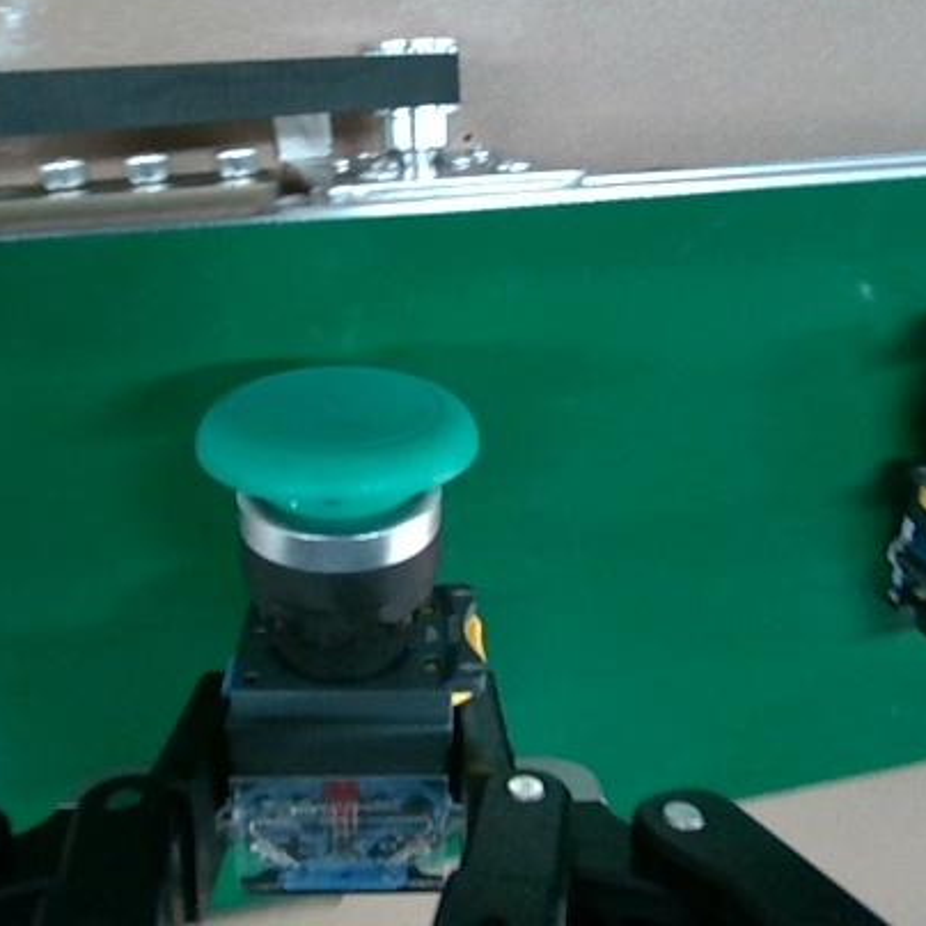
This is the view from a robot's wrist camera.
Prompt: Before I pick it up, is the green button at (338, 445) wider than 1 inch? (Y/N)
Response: Y

